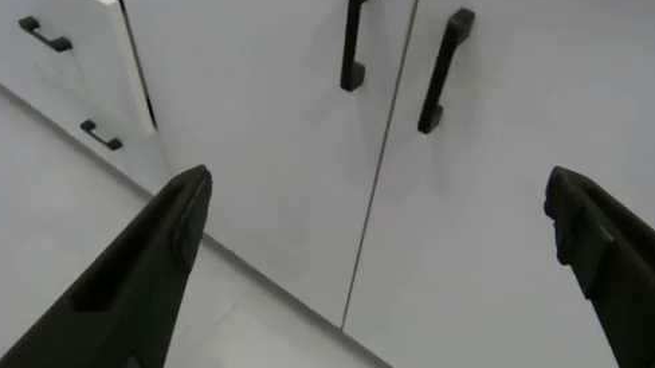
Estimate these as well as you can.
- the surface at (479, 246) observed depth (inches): 16.1
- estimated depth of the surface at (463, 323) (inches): 19.5
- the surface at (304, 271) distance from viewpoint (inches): 26.9
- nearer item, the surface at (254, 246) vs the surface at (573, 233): surface at (573, 233)
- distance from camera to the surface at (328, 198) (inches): 20.7
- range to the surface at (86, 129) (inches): 34.6
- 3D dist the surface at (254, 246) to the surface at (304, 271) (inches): 4.4
